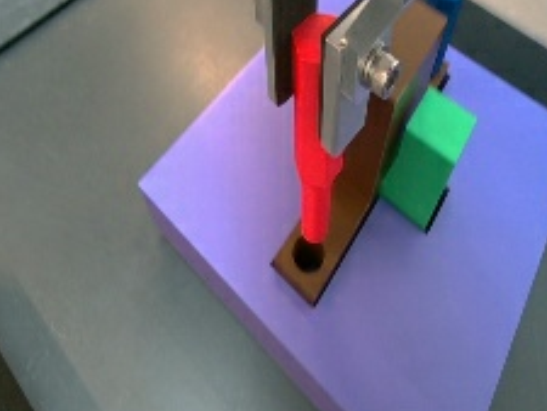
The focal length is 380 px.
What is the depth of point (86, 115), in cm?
34.6
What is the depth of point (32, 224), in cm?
30.0
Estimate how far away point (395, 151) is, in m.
0.229
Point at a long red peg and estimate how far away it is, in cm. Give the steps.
Pixel: (317, 169)
Opposite edges: (311, 18), (323, 241)
Size in the image = √((323 − 311)² + (241 − 18)²) = 223 px
Actual size ≈ 10.3 cm
Depth = focal length × actual size ÷ size in the image = 380 × 10.3 ÷ 223 = 17.6 cm
